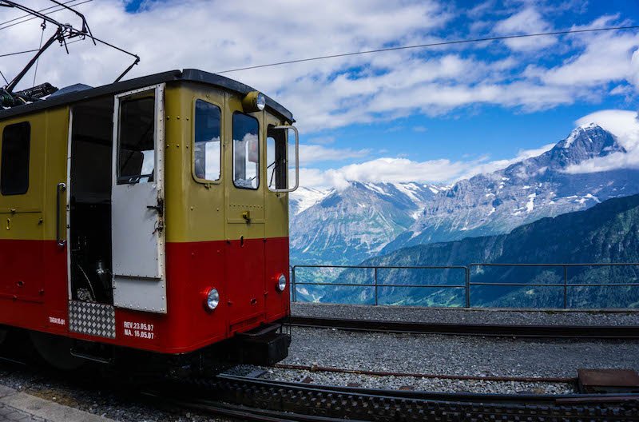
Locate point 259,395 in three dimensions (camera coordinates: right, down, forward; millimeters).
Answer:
(-676, 2092, 5109)

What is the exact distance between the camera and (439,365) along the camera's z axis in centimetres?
694

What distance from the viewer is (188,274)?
4352 millimetres

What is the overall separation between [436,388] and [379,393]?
39.1 inches

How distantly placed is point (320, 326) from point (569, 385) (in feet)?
15.2

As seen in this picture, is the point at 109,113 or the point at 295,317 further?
the point at 295,317

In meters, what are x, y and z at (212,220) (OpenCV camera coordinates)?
(-1.11, 0.10, 4.68)

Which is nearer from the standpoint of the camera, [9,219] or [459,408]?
[459,408]

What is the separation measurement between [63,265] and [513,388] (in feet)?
19.1

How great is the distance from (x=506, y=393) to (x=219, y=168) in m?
4.30

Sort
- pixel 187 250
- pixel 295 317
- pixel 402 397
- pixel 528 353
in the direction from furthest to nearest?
pixel 295 317, pixel 528 353, pixel 402 397, pixel 187 250

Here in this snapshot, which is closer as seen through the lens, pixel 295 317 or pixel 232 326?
pixel 232 326

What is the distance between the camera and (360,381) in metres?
6.16

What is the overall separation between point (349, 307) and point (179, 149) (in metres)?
7.94

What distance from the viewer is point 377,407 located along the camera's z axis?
4.84 m

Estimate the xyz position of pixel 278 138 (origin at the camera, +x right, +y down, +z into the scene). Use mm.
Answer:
(-546, -960, 5969)

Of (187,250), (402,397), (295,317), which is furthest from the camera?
(295,317)

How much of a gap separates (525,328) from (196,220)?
6857mm

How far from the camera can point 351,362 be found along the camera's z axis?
279 inches

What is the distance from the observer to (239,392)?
5.17 m

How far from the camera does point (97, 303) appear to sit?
4.88 metres

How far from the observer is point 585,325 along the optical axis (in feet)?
28.4

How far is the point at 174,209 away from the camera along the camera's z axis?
171 inches
